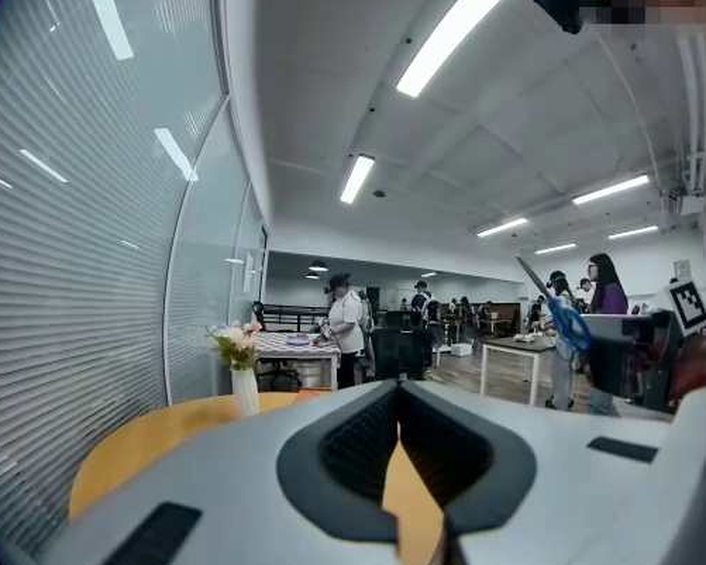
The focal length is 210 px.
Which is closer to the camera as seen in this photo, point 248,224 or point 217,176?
point 217,176

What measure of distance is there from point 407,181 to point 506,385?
13.500 feet

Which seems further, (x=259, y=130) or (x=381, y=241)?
(x=381, y=241)

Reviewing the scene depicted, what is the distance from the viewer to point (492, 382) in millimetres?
2723

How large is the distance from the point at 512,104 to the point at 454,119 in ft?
2.660

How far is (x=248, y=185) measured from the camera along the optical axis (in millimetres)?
2056

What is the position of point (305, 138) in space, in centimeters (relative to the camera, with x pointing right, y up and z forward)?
(-78.9, 216.4, 288.9)

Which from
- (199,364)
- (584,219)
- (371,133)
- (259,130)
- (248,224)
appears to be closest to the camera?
(199,364)

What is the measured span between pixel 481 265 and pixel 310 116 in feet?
18.093

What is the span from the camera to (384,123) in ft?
8.583

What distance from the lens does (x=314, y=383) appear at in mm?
2949

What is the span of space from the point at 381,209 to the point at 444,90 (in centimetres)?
295.6

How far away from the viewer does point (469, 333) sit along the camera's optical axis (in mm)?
5274

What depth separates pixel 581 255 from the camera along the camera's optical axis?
391.7 cm

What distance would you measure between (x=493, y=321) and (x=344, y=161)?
563.7cm

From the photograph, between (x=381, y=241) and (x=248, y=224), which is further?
(x=381, y=241)

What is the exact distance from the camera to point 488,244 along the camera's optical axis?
5.528 metres

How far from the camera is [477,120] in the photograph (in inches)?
86.04

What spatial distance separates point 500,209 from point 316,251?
448.7 centimetres

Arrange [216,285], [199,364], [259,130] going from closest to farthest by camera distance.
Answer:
[199,364] < [216,285] < [259,130]

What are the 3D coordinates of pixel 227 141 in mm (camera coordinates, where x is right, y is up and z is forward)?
(-918, 975, 1271)

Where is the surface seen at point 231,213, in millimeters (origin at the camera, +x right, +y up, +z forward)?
(-1068, 589, 1734)

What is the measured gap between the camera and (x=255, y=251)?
2.996m
